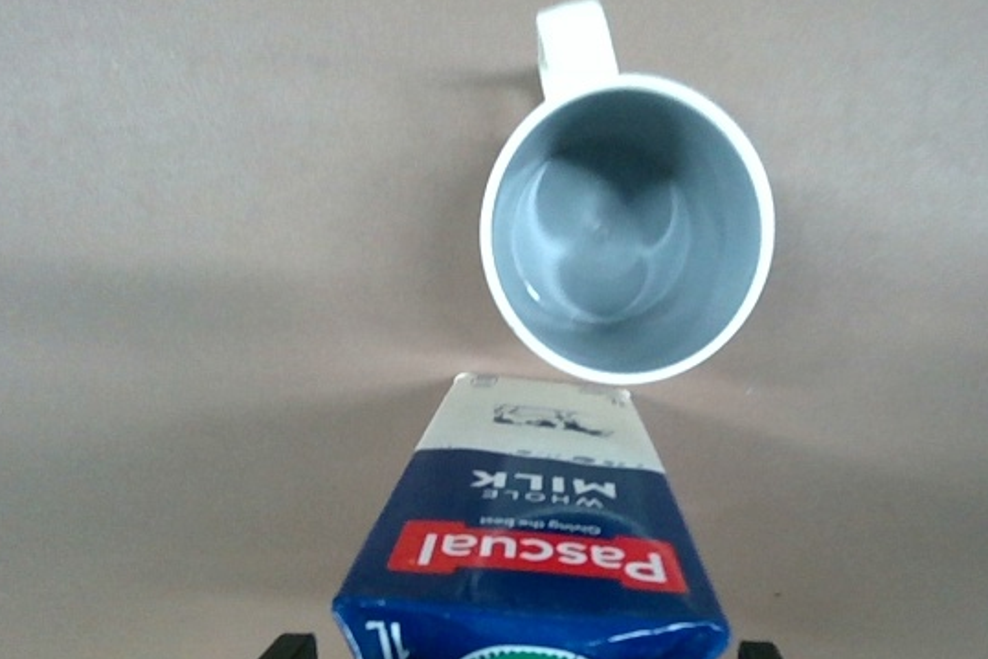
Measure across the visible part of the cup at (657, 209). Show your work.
Real size ≈ 7.9 cm
Endpoints: (496, 161), (771, 244)
Size in the image = √((771 - 496)² + (244 - 161)²) = 287 px
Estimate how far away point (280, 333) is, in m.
0.294
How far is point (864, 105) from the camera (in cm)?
27.9
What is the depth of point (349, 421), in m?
0.305
